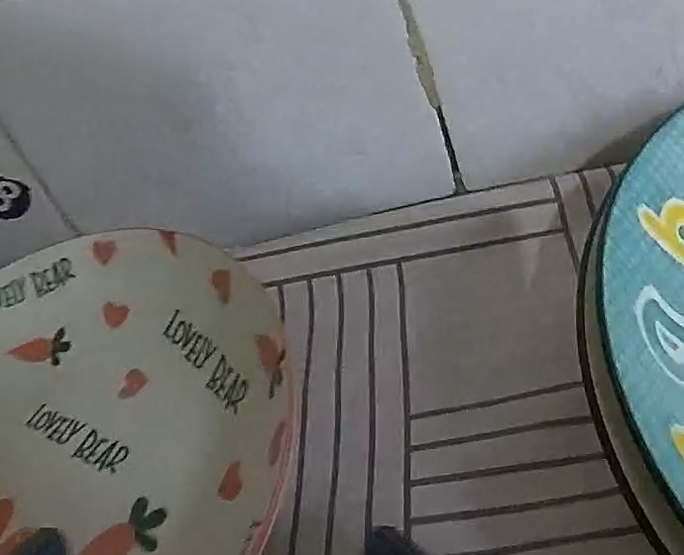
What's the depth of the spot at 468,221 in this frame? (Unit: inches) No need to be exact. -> 9
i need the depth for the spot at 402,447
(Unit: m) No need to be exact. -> 0.19
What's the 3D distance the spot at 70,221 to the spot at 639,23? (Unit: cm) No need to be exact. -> 22
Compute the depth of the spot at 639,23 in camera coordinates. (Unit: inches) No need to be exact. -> 9
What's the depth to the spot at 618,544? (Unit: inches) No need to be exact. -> 6
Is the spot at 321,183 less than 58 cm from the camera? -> yes
